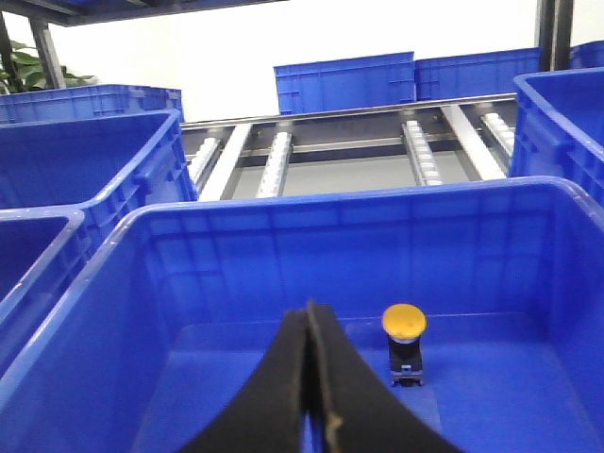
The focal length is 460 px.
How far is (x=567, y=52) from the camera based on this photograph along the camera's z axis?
160.0 cm

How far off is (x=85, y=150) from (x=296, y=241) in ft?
1.64

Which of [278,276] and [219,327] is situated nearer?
[278,276]

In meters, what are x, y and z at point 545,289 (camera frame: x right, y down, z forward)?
(0.237, 0.072, 0.462)

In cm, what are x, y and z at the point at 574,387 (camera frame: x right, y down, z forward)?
(23.7, 15.1, 41.2)

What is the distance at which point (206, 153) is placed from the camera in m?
1.02

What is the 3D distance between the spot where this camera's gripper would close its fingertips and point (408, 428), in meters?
0.05

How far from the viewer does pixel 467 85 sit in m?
1.62

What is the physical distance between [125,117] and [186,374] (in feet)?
1.48

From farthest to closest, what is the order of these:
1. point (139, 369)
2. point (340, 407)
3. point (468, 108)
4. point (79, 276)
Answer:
1. point (468, 108)
2. point (139, 369)
3. point (79, 276)
4. point (340, 407)

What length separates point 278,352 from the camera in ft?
0.30

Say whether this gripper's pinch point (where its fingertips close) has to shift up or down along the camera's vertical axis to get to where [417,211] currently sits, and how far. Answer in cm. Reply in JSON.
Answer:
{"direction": "up", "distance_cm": 3.6}

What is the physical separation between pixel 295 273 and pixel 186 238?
12.0 cm

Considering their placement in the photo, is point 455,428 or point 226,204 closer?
point 455,428

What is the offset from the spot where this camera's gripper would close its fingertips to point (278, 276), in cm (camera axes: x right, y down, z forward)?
(-3.0, 3.2, 37.9)

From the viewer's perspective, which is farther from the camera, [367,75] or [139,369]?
[367,75]

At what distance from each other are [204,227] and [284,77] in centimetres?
99.4

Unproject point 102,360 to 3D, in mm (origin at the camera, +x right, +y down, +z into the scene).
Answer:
(-168, 119, 384)

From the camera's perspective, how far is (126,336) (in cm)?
42.6

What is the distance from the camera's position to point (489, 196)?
0.43m

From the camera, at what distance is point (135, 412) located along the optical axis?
1.407 feet

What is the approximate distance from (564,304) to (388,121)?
723 mm

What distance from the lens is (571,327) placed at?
1.353ft

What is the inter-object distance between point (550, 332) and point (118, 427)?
0.41 metres

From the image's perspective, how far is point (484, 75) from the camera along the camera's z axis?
1.60 metres

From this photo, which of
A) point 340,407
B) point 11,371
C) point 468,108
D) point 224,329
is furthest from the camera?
point 468,108

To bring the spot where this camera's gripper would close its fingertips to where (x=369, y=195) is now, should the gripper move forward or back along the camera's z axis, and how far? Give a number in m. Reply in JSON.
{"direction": "forward", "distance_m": 0.325}
